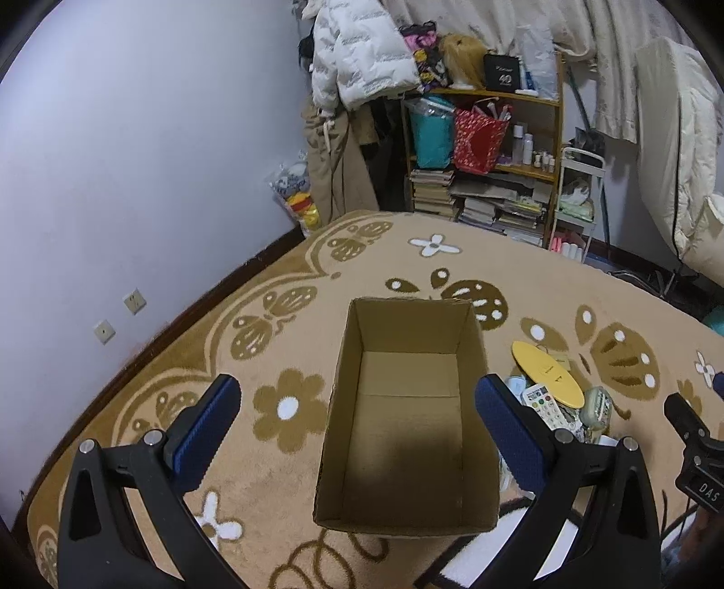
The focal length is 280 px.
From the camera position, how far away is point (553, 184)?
2.879 ft

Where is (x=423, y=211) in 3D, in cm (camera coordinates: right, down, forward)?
(31.5, -40.9, 128.8)

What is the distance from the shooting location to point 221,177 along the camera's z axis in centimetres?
106.8

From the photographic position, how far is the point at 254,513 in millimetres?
239

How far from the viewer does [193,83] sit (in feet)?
2.504

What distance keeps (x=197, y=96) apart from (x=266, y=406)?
4.032 feet

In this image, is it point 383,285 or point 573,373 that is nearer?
point 573,373

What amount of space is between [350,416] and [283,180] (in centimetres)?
120.8

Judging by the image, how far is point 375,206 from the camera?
130.7cm

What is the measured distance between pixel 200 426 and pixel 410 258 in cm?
51.4

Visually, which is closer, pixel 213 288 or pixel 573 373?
pixel 573 373

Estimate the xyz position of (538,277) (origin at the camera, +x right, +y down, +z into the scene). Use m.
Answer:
(0.350, -0.037, 0.461)

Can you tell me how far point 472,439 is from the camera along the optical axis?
0.251 metres

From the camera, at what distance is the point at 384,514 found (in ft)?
0.768

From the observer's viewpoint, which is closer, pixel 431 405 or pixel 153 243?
pixel 431 405

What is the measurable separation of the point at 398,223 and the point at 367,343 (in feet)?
1.299

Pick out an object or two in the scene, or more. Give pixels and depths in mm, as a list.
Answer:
- open brown cardboard box [402,435]: 302 mm

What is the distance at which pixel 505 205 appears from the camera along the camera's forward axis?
3.522 ft
